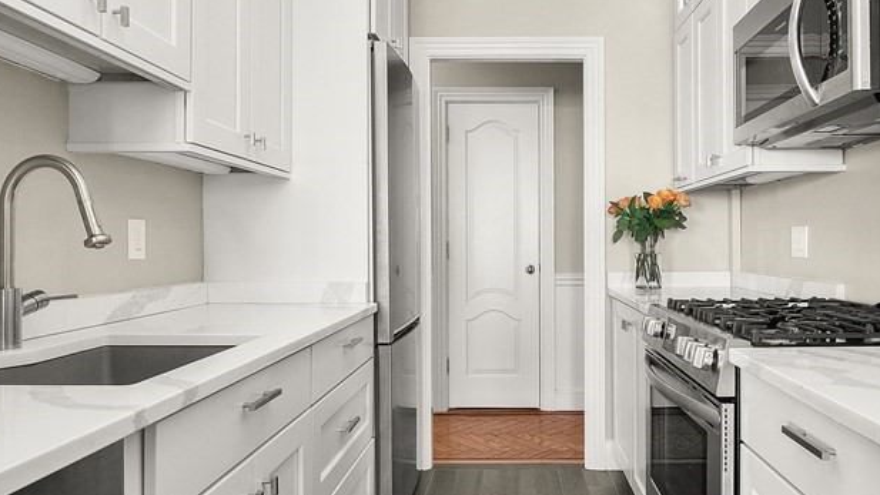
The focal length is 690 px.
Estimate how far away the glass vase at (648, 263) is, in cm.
314.3
